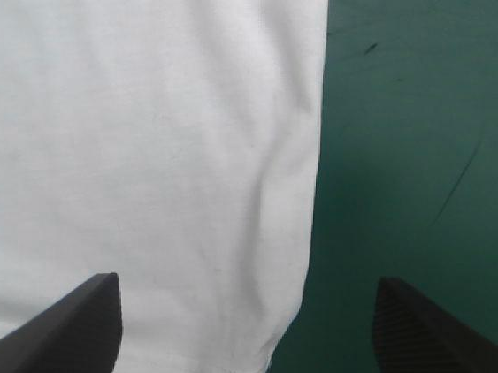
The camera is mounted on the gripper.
TCP vertical move in camera frame for the T-shirt near column 141, row 133:
up
fingers to the T-shirt near column 141, row 133 forward along the approach axis:
88 millimeters
lateral correction for the T-shirt near column 141, row 133:
left: 47 millimeters
